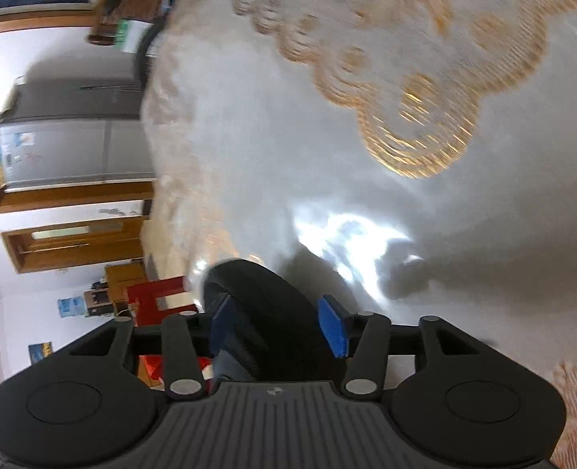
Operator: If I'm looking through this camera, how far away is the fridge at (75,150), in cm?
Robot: 156.5
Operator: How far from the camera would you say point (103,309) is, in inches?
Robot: 128.9
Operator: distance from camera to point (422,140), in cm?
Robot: 18.3
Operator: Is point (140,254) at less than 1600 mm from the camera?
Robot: nope
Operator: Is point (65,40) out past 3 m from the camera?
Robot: nope
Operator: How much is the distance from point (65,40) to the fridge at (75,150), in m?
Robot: 0.860
